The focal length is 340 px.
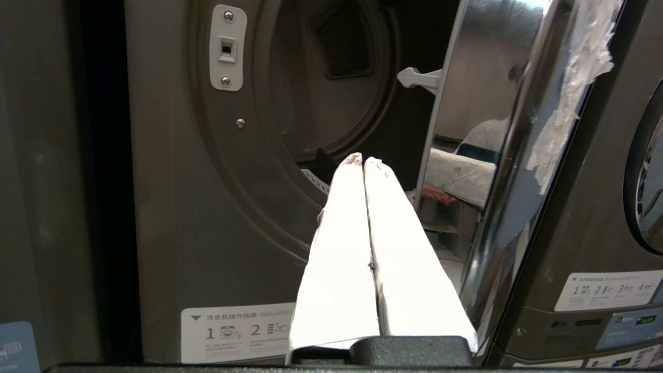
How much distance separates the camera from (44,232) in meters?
0.35

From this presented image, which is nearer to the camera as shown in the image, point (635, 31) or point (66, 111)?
point (66, 111)

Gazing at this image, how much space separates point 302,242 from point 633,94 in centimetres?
53.5

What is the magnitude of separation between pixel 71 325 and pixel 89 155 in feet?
0.67

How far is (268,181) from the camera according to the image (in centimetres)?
41.5

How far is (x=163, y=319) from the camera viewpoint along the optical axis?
0.42 meters

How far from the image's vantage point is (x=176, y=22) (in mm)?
326

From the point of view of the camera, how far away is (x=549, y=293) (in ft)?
2.19

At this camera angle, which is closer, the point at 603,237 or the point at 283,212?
the point at 283,212

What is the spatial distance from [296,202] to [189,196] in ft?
0.43

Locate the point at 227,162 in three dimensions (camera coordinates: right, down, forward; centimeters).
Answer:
(-11.9, -3.3, 38.4)

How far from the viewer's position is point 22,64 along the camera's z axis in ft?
0.99

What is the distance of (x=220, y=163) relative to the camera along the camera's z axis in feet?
1.25

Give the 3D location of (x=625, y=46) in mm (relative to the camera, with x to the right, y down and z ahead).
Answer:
(407, -204, 474)

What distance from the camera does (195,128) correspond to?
35.8 centimetres

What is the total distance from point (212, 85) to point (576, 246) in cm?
67.6

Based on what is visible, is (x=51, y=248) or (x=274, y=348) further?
(x=274, y=348)

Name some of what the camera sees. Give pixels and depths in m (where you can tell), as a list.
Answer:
- open door [518,129]
- latch plate [227,46]: 0.345 m
